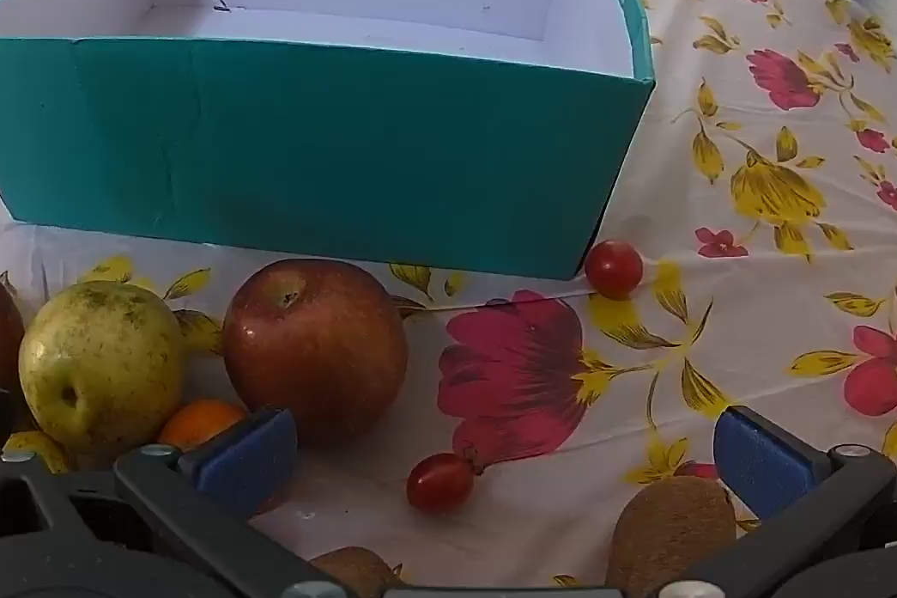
**If my eyes are on the cherry tomato seen at x=610, y=266 and I'm where the camera is, should I glance left or right to spot the red apple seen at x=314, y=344?**
left

**Suppose the frame were flipped horizontally; would the red apple then be leftward of the cherry tomato seen at x=610, y=266?**
no

**With col = int(2 * x / width), which index would the teal box seen at x=300, y=57 get, column 0 or column 1?**
column 0

**To get the teal box seen at x=300, y=57 more centred, should the arm rotate the camera a bit left?**
yes

**Pushing it away from the image centre, which direction does the flowered cloth seen at x=848, y=271 go: left or right?**
right

